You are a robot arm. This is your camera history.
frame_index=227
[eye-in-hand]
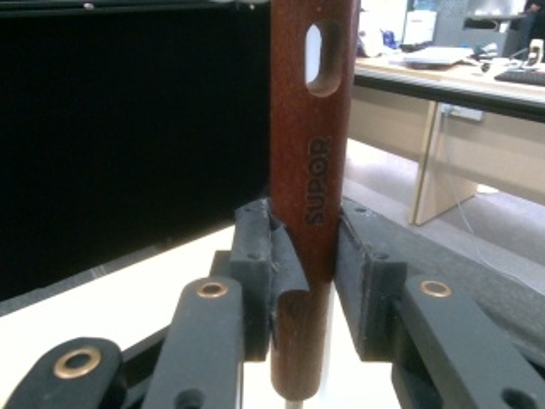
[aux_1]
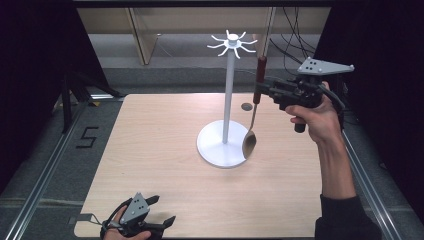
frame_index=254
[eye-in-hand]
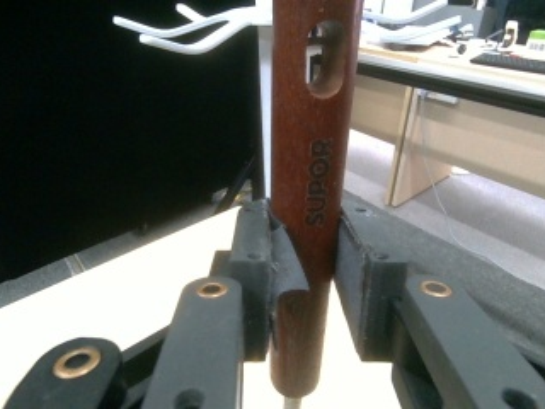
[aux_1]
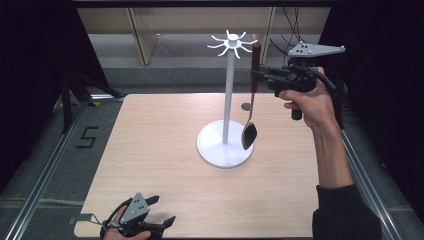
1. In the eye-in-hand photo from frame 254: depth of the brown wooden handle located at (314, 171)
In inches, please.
It's roughly 3.4in from the lens.
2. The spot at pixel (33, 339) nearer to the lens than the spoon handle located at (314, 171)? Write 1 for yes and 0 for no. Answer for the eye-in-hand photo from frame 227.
0
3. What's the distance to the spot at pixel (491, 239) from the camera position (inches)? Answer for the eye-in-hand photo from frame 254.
Depth: 72.0in.
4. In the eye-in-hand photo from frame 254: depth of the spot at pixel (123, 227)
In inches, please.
It's 48.9in away.
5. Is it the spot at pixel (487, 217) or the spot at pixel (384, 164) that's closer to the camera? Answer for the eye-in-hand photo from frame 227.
The spot at pixel (487, 217) is nearer.
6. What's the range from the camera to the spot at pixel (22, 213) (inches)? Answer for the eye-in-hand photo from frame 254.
Its depth is about 40.6in.
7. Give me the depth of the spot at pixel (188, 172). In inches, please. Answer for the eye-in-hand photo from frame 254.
The camera is 51.2in from the spot at pixel (188, 172).
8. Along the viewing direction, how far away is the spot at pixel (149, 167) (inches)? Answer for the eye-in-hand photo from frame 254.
I'd estimate 47.3in.
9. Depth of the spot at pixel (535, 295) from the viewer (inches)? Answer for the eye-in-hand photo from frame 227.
Somewhere near 60.9in.
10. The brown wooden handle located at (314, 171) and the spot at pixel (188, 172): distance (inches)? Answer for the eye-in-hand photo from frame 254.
Estimated: 49.5in.
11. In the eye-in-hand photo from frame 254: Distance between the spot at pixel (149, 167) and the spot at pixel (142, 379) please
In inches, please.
Around 47.6in.
